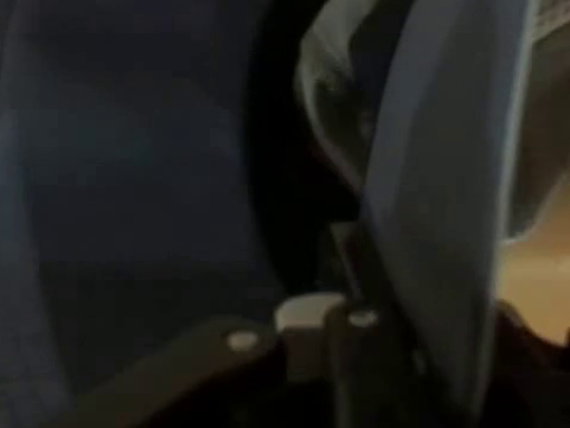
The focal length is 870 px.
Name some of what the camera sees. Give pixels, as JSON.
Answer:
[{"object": "hat", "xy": [116, 113]}]

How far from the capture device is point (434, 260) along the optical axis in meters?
0.137

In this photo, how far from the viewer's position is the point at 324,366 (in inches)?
4.91

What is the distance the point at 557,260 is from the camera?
2.349 feet

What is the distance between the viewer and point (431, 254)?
0.454 ft

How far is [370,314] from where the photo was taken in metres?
0.129

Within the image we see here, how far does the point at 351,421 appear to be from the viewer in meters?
0.098

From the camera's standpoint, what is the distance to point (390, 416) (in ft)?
0.323

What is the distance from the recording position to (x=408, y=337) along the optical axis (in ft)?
0.425
